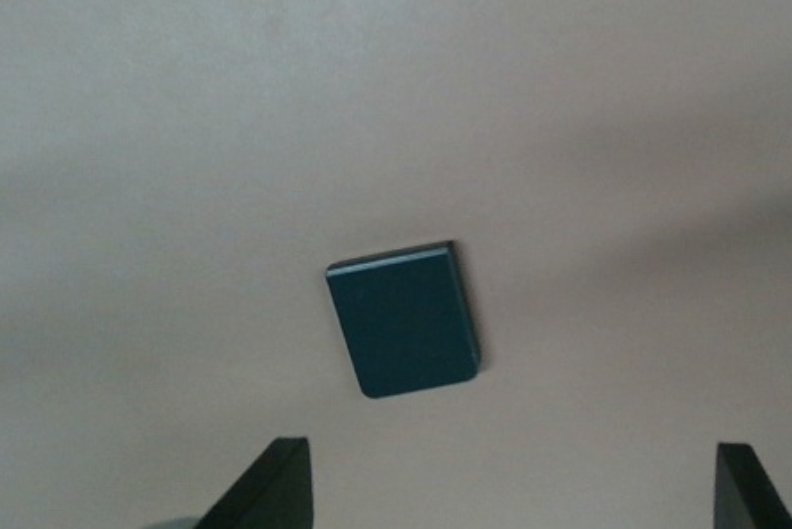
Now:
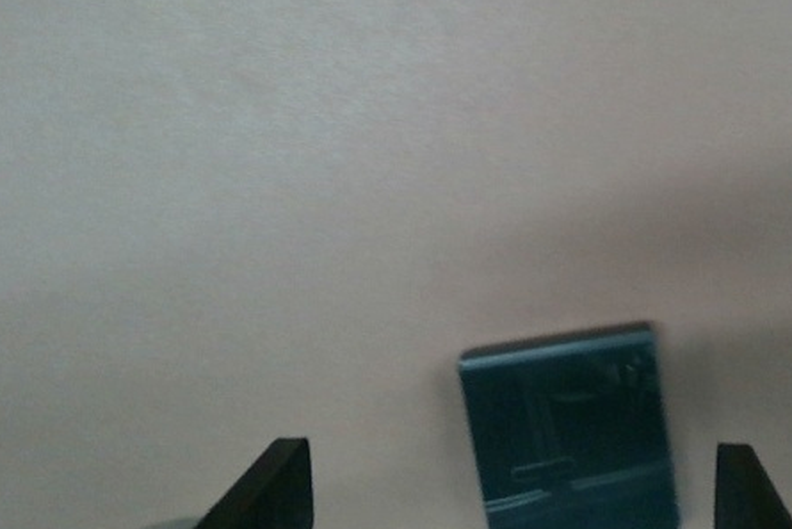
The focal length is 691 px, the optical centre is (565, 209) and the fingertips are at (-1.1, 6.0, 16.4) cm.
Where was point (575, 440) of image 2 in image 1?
[408, 317]
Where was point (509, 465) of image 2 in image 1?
[367, 336]
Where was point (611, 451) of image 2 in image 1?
[430, 323]
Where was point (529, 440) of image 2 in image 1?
[378, 319]
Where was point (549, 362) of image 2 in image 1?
[385, 268]
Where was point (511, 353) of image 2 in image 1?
[361, 264]
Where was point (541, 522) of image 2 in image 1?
[391, 370]
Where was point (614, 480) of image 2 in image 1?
[435, 341]
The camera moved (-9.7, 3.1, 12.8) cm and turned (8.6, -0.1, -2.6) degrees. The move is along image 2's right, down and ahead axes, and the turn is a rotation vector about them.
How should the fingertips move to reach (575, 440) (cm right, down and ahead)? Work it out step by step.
Match in image 1: (408, 317)
Lens distortion: small
Corrected for the turn = (408, 317) rotated by (-8.6, 0.1, 2.6) degrees = (396, 419)
Parallax in x = 396 - 575 = -179 px
Pixels from centre = 396 - 565 = -169 px
Depth = (focal length * move right - pixels from centre * move ahead) / parallax = (691 * (-9.7) - (-169) * 12.8) / (-179) = (-6702.7 - (-2163.2)) / (-179) = -4539.5 / (-179) = 25.4 cm
Right of the camera = (x - centre x) * depth / focal length = (575 - 565) * 25.4 / 691 = 0.4 cm
Down from the camera = (y - centre y) * depth / focal length = (440 - 209) * 25.4 / 691 = 8.5 cm
From the fingertips = (right, down, depth) - fingertips = (0.4, 8.5, 25.4) - (-1.1, 6.0, 16.4) = (1.5, 2.5, 9.0) cm
Between the fingers? no
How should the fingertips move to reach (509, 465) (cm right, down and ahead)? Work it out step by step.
Match in image 1: (367, 336)
Lens distortion: small
Corrected for the turn = (367, 336) rotated by (-8.6, 0.1, 2.6) degrees = (352, 437)
Parallax in x = 352 - 509 = -157 px
Pixels from centre = 352 - 565 = -213 px
Depth = (focal length * move right - pixels from centre * move ahead) / parallax = (691 * (-9.7) - (-213) * 12.8) / (-157) = (-6702.7 - (-2726.4)) / (-157) = -3976.3 / (-157) = 25.3 cm
Right of the camera = (x - centre x) * depth / focal length = (509 - 565) * 25.3 / 691 = -2.1 cm
Down from the camera = (y - centre y) * depth / focal length = (465 - 209) * 25.3 / 691 = 9.4 cm
From the fingertips = (right, down, depth) - fingertips = (-2.1, 9.4, 25.3) - (-1.1, 6.0, 16.4) = (-1.0, 3.4, 8.9) cm
Between the fingers? no
